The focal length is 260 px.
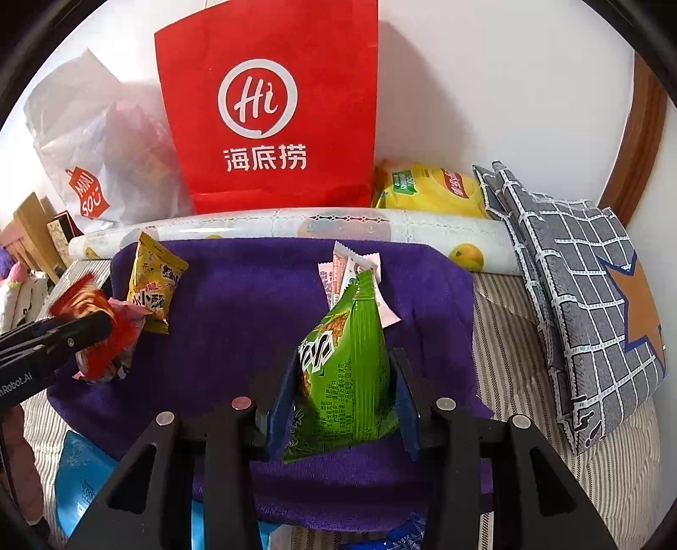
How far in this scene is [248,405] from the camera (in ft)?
0.231

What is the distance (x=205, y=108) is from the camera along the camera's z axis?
0.616ft

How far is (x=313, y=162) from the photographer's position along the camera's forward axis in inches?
9.09

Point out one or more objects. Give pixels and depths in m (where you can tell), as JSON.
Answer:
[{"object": "purple cloth", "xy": [254, 305], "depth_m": 0.210}, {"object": "rolled printed sheet", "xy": [296, 229], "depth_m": 0.226}, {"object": "blue packet", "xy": [81, 478]}, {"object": "green snack packet", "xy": [347, 381], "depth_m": 0.089}, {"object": "yellow packet", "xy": [155, 284], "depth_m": 0.184}, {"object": "red paper bag", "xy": [271, 110], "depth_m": 0.193}]

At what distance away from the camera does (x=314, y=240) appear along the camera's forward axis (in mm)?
222

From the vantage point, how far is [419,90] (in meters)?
0.246

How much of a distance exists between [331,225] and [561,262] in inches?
8.29

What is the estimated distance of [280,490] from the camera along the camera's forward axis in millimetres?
119

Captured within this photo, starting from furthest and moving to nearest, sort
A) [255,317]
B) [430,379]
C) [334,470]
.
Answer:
[255,317] > [430,379] > [334,470]

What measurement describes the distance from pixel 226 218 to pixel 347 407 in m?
0.219

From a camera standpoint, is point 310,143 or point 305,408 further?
point 310,143

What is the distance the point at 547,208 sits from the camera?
23.8 centimetres

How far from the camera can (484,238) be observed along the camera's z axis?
0.227 m

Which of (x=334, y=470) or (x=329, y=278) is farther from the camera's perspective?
(x=329, y=278)

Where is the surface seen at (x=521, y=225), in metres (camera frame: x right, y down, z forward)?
(0.167, -0.059, 0.199)

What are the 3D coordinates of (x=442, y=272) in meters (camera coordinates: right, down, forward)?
(0.081, -0.013, 0.202)

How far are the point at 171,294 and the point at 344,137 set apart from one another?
0.214 m

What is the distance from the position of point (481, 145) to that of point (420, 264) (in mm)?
235
